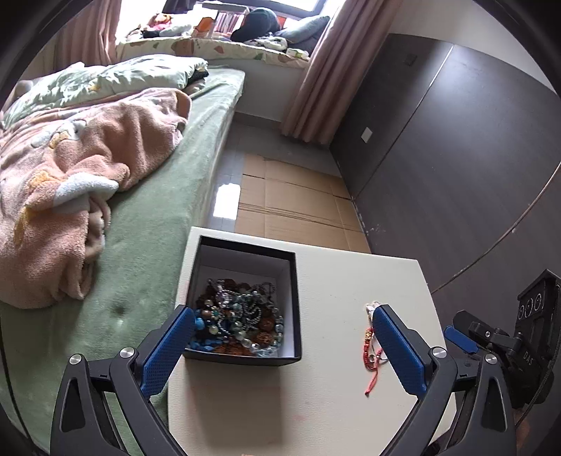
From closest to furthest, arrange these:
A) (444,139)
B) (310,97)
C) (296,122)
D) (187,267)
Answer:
1. (187,267)
2. (444,139)
3. (310,97)
4. (296,122)

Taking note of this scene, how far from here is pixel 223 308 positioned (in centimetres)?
20.0

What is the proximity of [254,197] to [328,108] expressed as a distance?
37.77 inches

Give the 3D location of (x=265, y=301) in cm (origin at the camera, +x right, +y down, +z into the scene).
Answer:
(-1.7, 6.0, 22.0)

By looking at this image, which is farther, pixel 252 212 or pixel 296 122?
pixel 296 122

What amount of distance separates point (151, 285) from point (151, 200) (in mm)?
142

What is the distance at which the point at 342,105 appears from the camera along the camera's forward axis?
1.305 m

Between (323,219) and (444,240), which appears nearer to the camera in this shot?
(444,240)

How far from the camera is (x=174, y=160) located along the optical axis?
35.4 centimetres

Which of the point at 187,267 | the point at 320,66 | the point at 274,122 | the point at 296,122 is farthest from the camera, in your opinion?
the point at 274,122

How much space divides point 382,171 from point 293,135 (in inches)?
30.41

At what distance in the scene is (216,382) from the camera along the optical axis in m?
0.178

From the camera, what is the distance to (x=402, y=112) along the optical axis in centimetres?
86.9

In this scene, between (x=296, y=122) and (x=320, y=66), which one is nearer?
(x=320, y=66)

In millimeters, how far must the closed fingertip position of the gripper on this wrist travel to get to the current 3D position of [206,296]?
112

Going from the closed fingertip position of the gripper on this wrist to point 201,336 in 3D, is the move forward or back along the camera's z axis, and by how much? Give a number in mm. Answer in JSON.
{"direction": "forward", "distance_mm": 49}

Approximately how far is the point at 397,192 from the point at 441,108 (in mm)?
494

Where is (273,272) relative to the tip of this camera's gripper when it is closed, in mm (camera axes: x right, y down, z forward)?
(-10, 0, 132)

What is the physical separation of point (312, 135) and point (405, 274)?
56.65 inches

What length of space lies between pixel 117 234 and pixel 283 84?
5.150ft

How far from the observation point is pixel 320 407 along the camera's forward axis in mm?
190

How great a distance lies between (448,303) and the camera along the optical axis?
0.575 m

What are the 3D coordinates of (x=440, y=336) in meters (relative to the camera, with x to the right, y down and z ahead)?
(0.297, 0.173, 0.297)

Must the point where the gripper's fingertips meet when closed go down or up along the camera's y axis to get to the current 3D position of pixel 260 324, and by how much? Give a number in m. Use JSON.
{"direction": "down", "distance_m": 0.051}

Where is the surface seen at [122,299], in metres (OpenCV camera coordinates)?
(-0.179, 0.062, 0.188)

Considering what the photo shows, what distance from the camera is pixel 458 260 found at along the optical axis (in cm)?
56.8

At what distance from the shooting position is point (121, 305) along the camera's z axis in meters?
0.185
